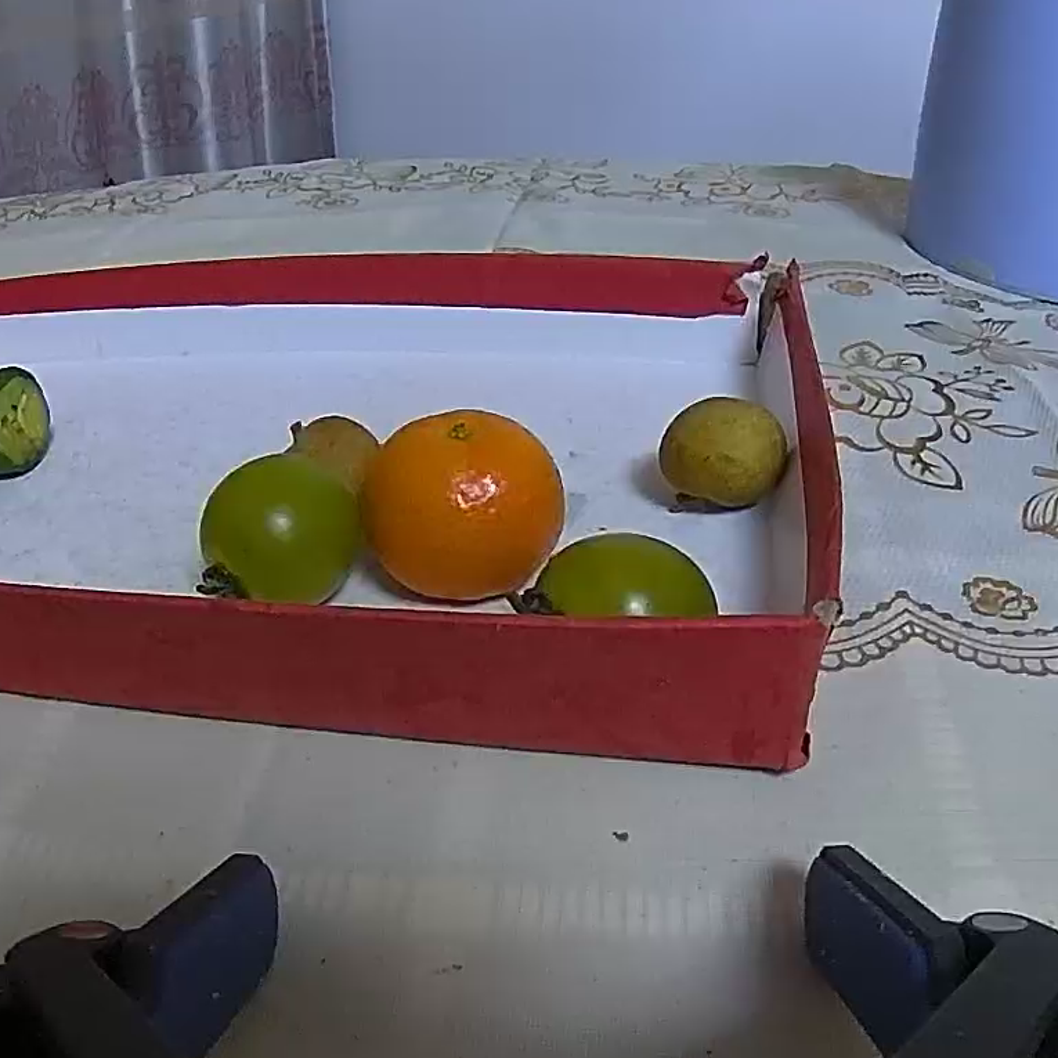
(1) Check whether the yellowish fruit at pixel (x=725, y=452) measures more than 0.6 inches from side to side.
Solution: yes
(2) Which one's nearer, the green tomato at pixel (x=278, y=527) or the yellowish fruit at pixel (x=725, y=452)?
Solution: the green tomato
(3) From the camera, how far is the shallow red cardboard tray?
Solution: 6.8 inches
